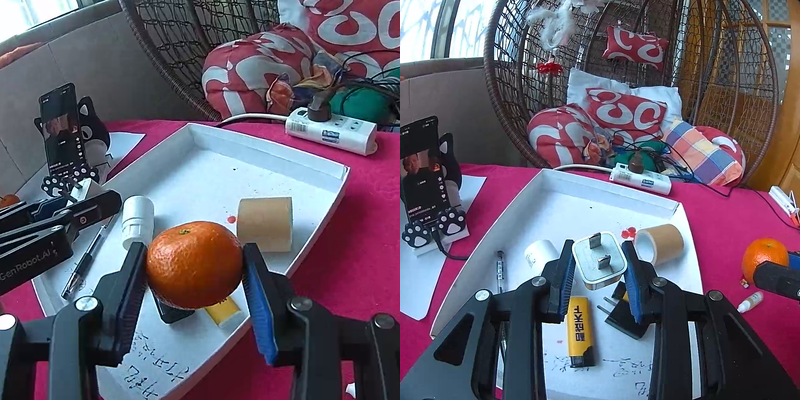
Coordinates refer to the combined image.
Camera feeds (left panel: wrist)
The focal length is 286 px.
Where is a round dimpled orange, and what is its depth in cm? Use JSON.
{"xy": [195, 264], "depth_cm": 9.9}
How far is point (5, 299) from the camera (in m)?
0.298
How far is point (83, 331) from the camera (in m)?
0.064
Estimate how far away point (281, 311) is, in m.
0.073
